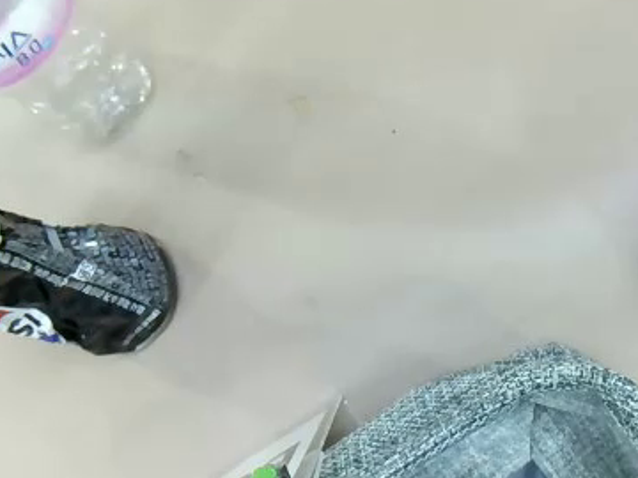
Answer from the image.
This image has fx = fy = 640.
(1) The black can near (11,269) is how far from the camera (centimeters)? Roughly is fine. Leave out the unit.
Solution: 20
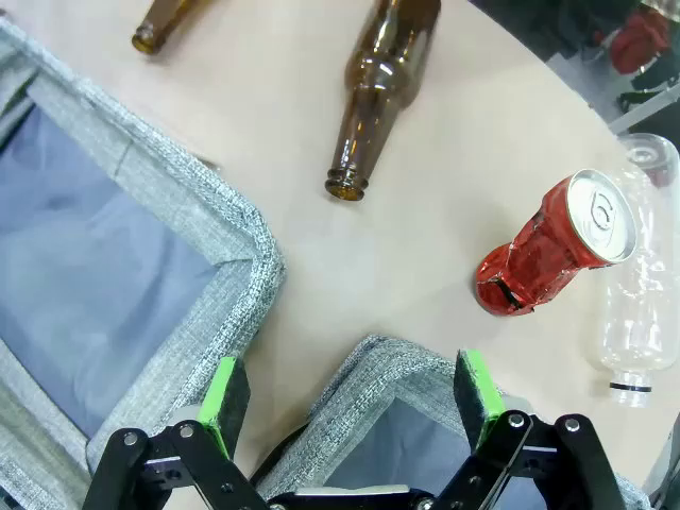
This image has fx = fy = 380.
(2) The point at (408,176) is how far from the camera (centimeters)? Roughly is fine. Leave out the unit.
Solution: 27
